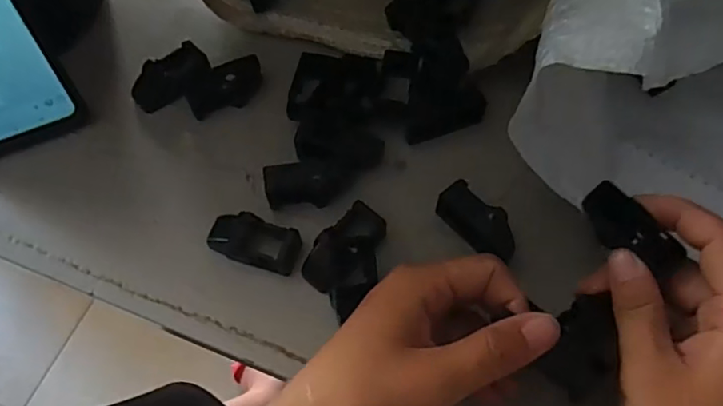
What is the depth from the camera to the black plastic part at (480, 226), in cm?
31.6
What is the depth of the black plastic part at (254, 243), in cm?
31.4
